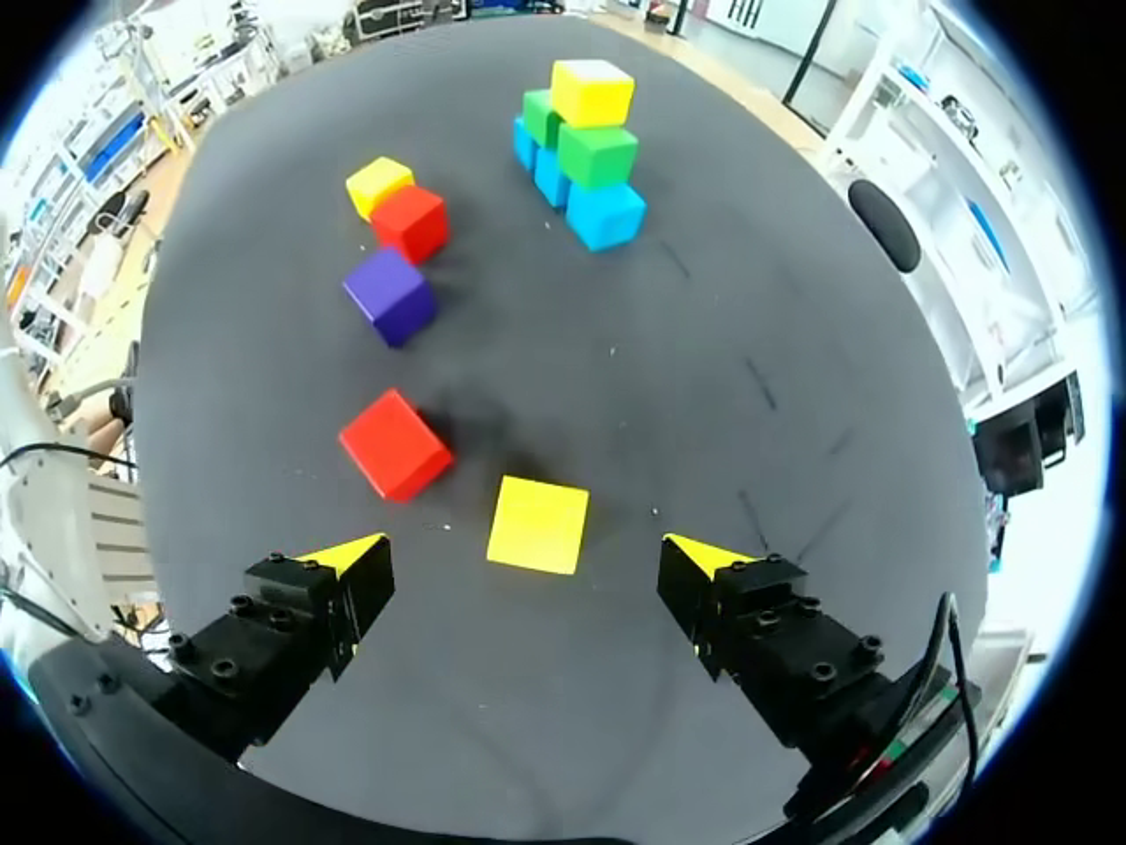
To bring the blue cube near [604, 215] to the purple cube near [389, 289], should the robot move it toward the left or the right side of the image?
Left

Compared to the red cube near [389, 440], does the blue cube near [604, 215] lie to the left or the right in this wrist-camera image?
Right

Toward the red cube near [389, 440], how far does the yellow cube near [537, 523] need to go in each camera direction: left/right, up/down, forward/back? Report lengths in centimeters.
5.3cm to the left, then 2.7cm up, then 0.6cm forward

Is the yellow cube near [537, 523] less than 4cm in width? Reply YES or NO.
YES

